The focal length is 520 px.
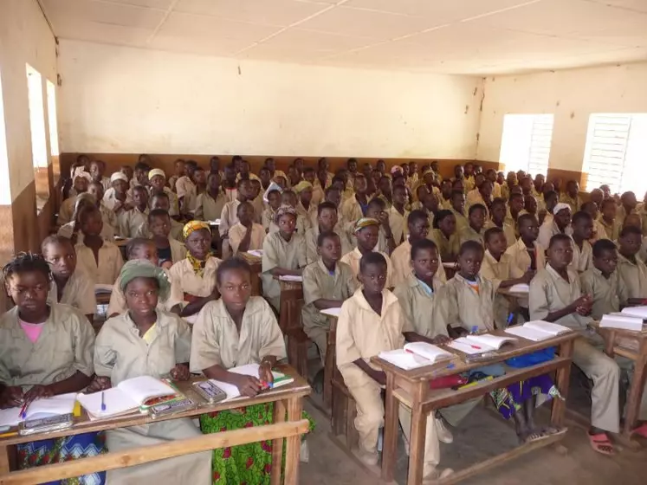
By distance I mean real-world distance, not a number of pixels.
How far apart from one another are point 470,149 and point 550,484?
1034 cm

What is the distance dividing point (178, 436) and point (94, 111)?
309 inches

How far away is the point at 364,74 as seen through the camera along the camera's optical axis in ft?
35.4

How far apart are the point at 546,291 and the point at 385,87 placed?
8137 millimetres

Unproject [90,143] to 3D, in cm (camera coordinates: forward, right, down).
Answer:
(887, -399, -170)

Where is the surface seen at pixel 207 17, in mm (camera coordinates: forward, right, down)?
(5867, -1315, -2546)

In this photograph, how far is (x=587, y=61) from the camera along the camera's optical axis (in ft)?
27.0

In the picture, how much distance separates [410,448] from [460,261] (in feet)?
4.71

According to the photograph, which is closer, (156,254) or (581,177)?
(156,254)

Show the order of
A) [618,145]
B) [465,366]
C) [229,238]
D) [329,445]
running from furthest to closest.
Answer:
[618,145] > [229,238] > [329,445] > [465,366]

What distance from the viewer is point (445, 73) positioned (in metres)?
11.1

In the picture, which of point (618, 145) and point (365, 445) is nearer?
point (365, 445)

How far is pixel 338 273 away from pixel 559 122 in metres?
7.75

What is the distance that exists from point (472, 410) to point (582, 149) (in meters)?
7.36

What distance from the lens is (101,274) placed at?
416cm

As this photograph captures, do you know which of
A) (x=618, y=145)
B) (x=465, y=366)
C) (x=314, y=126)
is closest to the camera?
(x=465, y=366)

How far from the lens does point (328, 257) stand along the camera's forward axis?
13.0 feet

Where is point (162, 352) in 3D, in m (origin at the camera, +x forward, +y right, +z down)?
(2.53, -0.79, 0.54)

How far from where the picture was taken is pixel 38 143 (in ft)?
20.2

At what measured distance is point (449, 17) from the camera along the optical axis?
17.6ft

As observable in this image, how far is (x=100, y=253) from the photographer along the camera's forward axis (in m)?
4.18

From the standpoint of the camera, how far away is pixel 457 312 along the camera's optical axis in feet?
11.7
